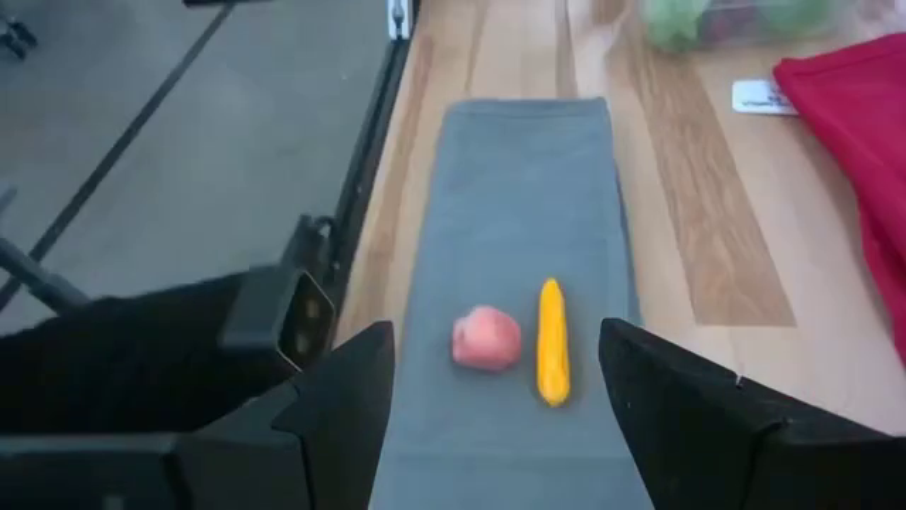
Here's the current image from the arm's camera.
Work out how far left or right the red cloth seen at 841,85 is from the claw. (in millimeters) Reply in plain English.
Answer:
The horizontal offset in the image from the tool tip to the red cloth seen at 841,85 is 241 mm right.
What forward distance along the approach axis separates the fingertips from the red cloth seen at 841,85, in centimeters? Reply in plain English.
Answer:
Depth-wise, along the approach, the red cloth seen at 841,85 lies in front of the fingers by 22.1 cm.
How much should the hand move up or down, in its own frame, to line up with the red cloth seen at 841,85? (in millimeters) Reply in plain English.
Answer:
The up/down move of the end effector in its own frame that lines it up with the red cloth seen at 841,85 is 56 mm up.
